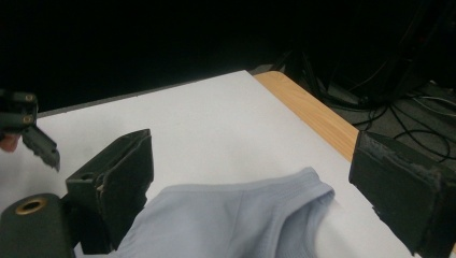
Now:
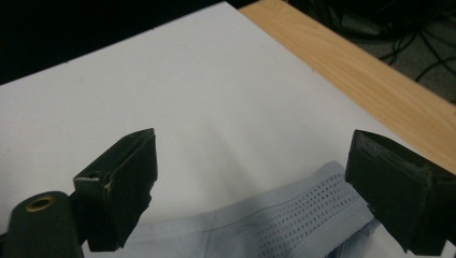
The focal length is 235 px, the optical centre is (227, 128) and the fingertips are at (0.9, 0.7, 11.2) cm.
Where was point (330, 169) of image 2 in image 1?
[305, 171]
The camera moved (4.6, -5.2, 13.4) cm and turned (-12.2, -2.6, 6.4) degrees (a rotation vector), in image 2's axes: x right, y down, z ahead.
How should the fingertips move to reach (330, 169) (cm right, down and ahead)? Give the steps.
In image 1: (305, 171)
Lens distortion: small
With the camera's turn undone = (305, 171) rotated by (12.2, 2.6, -6.4) degrees = (318, 111)
Parallax in y = 111 - 169 = -58 px
Pixels from centre = 111 - 128 = -17 px
Depth = (focal length * move down - pixels from centre * move ahead) / parallax = (235 * (-5.2) - (-17) * 13.4) / (-58) = (-1222 - (-227.8)) / (-58) = -994.2 / (-58) = 17.1 cm
Right of the camera = (x - centre x) * depth / focal length = (330 - 227) * 17.1 / 235 = 7.5 cm
Down from the camera = (y - centre y) * depth / focal length = (169 - 128) * 17.1 / 235 = 3.0 cm
From the fingertips = (right, down, depth) - fingertips = (7.5, 3.0, 17.1) - (0.9, 0.7, 11.2) = (6.6, 2.3, 5.9) cm
Would the fingertips close on that exact spot? no
